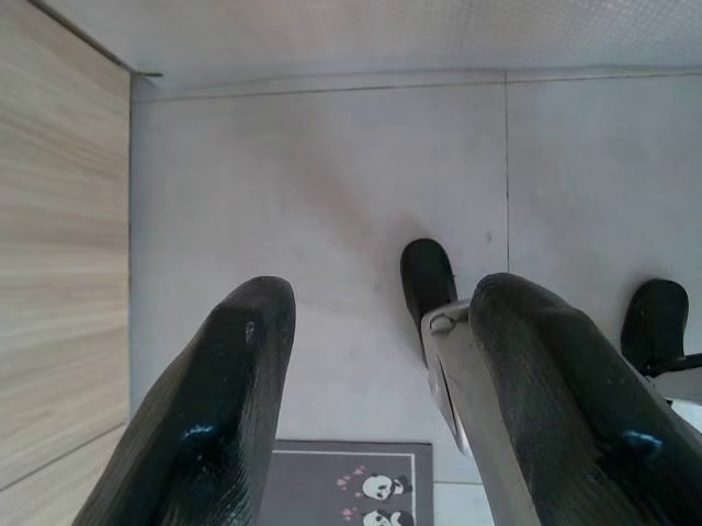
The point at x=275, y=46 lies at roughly 55.9 centimetres from the camera.
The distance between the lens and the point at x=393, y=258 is 64.7 centimetres.
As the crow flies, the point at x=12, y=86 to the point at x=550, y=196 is 65.6 centimetres.
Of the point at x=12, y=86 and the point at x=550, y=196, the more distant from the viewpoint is the point at x=550, y=196.
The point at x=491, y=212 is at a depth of 62.6 centimetres.
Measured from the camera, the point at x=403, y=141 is 63.3 centimetres away.
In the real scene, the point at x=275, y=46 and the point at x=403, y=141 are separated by 21.2 centimetres, point to point.
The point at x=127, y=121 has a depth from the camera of 64.5 centimetres.
